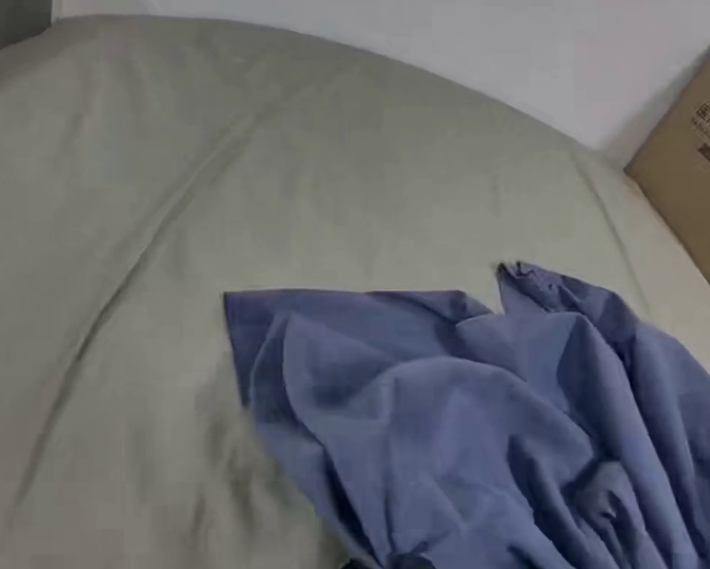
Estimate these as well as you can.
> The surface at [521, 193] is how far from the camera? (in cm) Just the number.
52.3
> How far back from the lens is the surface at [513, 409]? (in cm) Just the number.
22.7
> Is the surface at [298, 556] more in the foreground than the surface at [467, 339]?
Yes
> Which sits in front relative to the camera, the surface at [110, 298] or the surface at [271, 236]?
surface at [110, 298]
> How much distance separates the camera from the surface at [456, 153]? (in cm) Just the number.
54.1
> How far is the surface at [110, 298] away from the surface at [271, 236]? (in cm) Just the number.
12.1
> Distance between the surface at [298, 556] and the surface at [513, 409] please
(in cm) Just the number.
14.6
